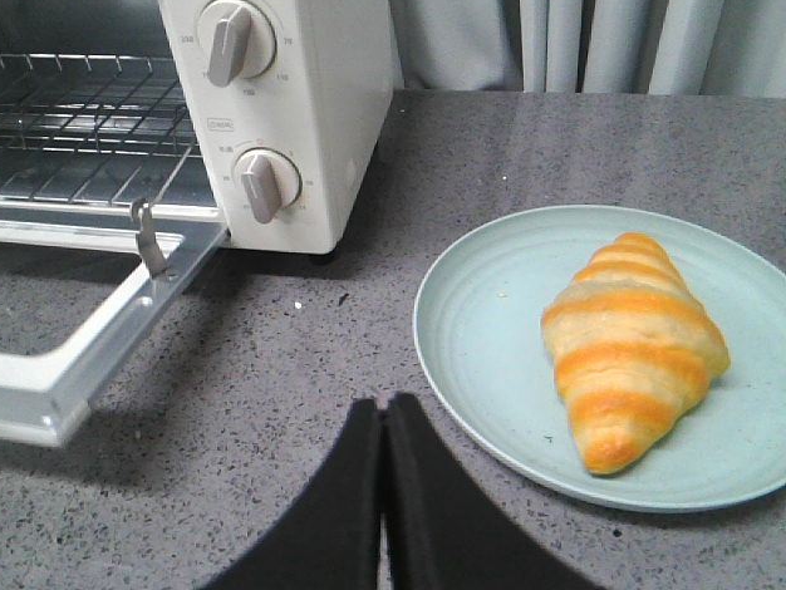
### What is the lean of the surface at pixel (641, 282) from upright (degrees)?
74

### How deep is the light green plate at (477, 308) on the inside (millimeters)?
22

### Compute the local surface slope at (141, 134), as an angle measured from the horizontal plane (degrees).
5

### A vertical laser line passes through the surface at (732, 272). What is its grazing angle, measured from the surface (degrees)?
43

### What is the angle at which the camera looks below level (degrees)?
42

